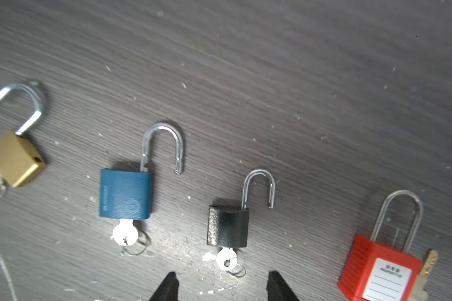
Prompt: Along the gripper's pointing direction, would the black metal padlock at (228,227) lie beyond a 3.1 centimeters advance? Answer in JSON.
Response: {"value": true}

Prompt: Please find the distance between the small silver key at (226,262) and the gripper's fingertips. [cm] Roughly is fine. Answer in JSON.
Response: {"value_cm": 6}

